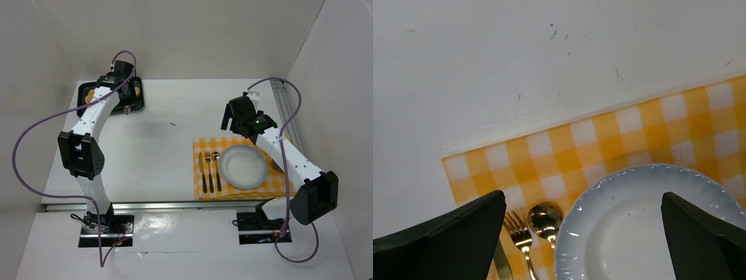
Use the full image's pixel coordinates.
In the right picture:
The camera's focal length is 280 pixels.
Q1. need to line the fingers up with the white plate @ (642, 255), which way, left or right? Return JSON.
A1. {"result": "right"}

Q2. Compute the distance along the gripper's forward axis from the finger tips to the white plate @ (642, 255). (in cm) Return JSON.
A2. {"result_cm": 3.9}

